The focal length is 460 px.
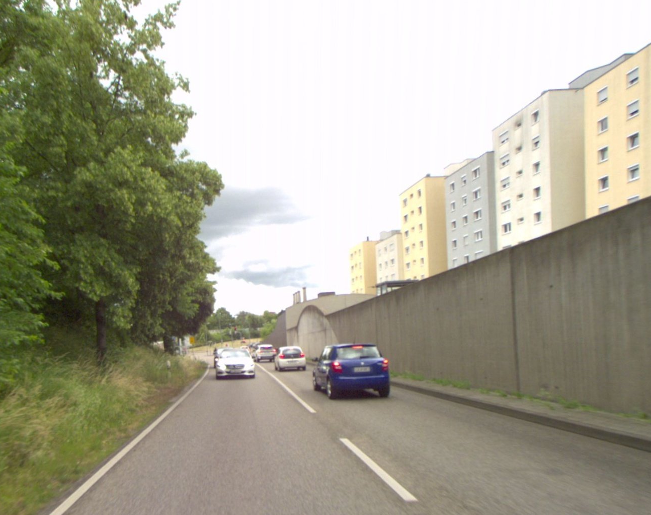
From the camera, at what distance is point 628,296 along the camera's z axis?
26.7ft

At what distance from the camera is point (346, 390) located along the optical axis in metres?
11.1

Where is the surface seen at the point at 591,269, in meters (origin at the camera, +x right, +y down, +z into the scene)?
(4.37, 0.32, 8.94)

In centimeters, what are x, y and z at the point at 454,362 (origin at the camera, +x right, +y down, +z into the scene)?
(354, 306, 1370)

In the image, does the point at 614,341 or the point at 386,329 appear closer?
the point at 614,341

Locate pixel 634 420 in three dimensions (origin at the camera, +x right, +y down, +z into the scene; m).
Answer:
(4.71, 2.60, 7.85)

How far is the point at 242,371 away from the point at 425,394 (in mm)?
11048

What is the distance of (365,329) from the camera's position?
2282cm

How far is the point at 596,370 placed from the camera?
28.3ft

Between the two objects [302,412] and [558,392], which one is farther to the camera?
[302,412]

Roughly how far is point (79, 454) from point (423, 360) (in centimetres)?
1207

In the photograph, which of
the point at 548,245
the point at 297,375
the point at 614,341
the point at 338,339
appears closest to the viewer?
the point at 614,341

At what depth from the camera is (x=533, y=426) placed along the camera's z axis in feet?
27.6

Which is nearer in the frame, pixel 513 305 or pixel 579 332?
pixel 579 332

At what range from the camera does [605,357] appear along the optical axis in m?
8.46

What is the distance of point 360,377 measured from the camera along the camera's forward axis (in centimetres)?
1102

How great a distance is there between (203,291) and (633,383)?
2617 cm

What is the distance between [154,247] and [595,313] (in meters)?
10.6

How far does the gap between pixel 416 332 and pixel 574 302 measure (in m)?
7.55

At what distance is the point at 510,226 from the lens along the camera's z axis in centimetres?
6126

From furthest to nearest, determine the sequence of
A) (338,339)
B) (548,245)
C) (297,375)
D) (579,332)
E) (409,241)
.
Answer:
(409,241) > (338,339) > (297,375) > (548,245) > (579,332)

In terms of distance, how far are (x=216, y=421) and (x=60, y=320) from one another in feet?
42.8

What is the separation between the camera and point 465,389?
494 inches
